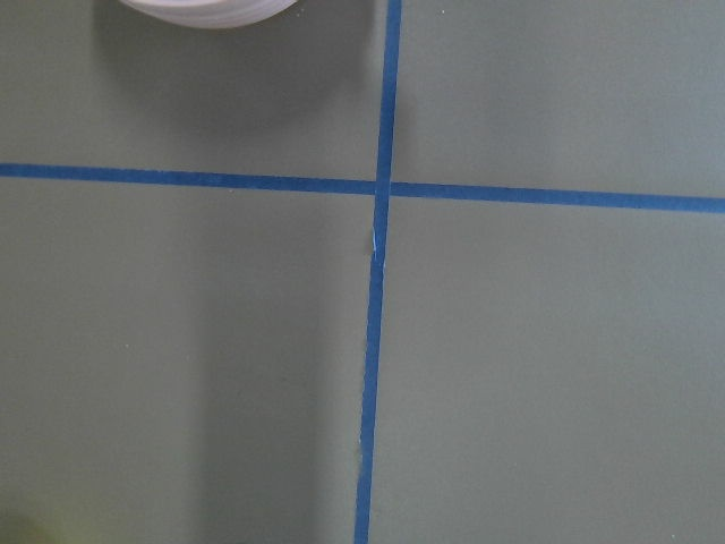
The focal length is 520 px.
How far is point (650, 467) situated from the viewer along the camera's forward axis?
36.3cm

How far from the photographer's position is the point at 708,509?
36.1 centimetres

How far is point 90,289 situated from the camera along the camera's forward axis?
1.256 ft

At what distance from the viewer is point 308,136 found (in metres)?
0.374

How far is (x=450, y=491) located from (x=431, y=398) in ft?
0.219

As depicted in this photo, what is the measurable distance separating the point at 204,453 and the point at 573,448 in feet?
0.860

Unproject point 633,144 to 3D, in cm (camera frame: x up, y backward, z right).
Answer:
(8.7, -36.3, 18.7)

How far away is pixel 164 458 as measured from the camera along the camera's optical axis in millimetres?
380

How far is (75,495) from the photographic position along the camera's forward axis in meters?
0.383

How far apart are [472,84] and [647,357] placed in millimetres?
226

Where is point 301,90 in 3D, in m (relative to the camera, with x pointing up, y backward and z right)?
(0.129, -0.375, -0.044)

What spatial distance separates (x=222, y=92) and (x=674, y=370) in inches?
14.72

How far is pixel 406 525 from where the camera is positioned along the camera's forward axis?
0.371 m

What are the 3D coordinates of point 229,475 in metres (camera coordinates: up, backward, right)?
(-0.148, -0.378, -0.097)

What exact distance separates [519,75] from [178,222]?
0.866 ft

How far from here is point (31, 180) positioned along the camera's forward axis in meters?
0.385

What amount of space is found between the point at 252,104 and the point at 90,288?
0.586 feet

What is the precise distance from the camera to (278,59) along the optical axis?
0.375m
